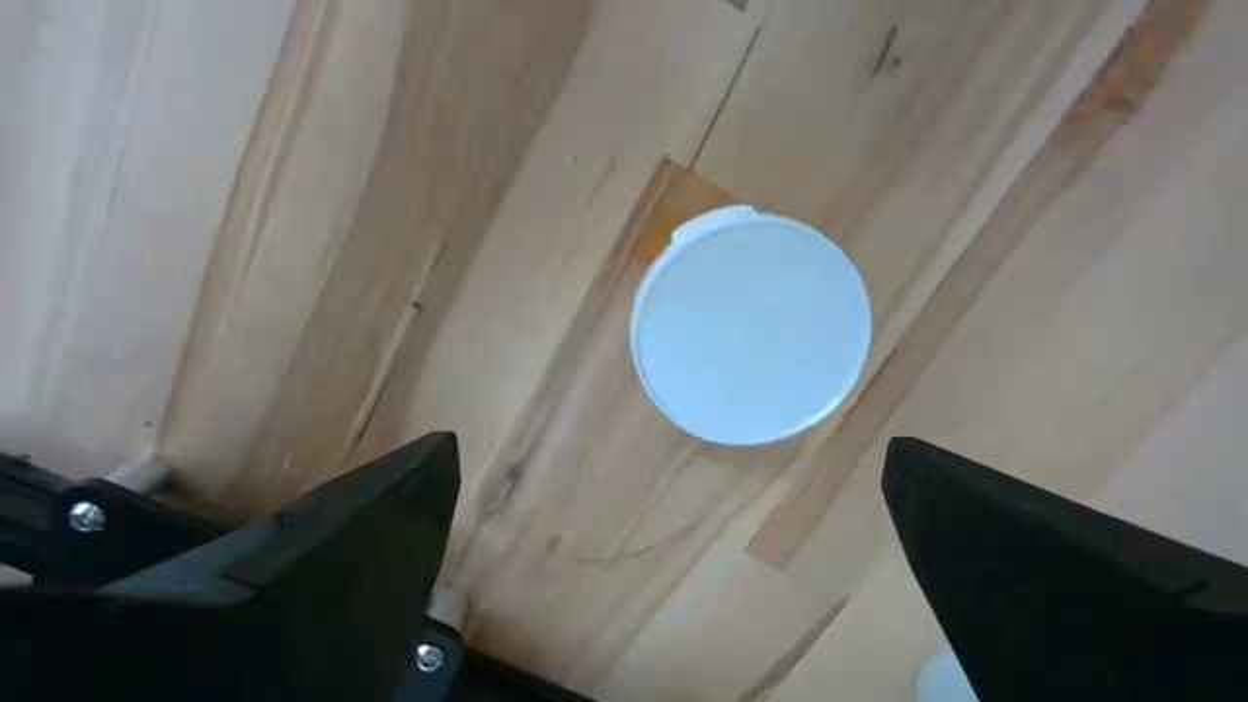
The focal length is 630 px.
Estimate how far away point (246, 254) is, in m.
0.18
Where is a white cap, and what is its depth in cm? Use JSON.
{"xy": [751, 305], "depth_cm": 11.6}
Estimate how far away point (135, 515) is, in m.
0.18
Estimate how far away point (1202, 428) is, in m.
0.20
